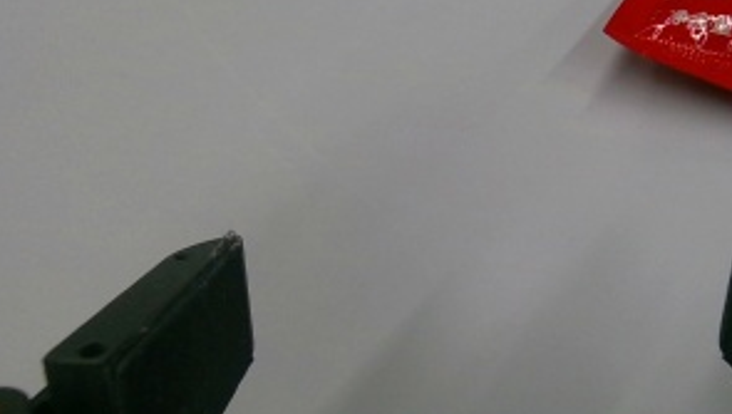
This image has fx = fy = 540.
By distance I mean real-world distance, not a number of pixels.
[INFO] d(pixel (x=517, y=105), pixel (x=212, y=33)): 12.7 cm
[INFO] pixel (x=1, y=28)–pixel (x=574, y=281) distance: 26.8 cm
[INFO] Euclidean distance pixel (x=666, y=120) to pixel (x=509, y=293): 7.1 cm
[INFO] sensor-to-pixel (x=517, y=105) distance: 16.6 cm
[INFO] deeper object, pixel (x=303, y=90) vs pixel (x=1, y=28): pixel (x=1, y=28)
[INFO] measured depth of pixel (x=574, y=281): 13.1 cm
